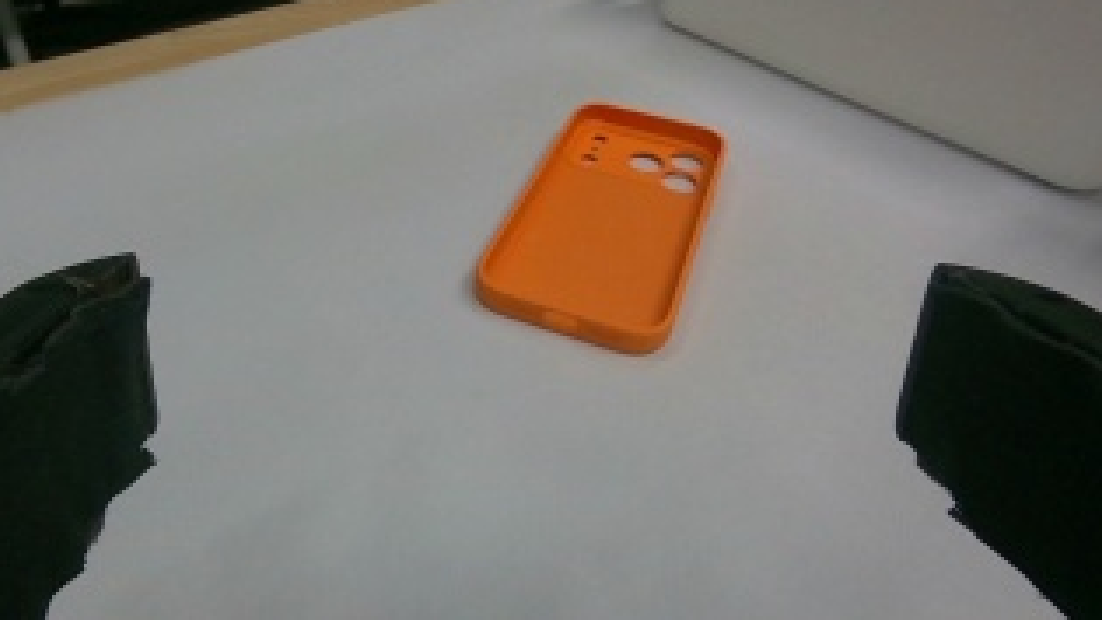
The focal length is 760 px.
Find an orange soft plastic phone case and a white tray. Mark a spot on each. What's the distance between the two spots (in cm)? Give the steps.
Orange soft plastic phone case: pixel (585, 264), depth ≈ 30.3 cm
White tray: pixel (991, 19), depth ≈ 35.0 cm
Offset across the image ≈ 22.8 cm
Depth offset = 35.0 - 30.3 = 4.7 cm
Total distance = sqrt(offset across the image^2 + depth offset^2) = sqrt(22.8^2 + 4.7^2) = 23.3 cm
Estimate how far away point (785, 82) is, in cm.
44.1
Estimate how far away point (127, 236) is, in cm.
30.8
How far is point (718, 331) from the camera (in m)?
0.279
